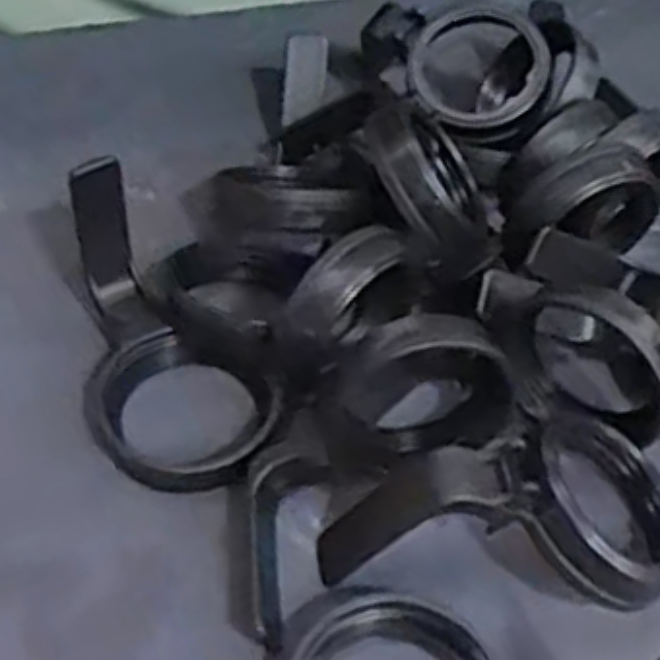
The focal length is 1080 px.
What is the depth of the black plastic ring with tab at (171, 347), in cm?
44.0
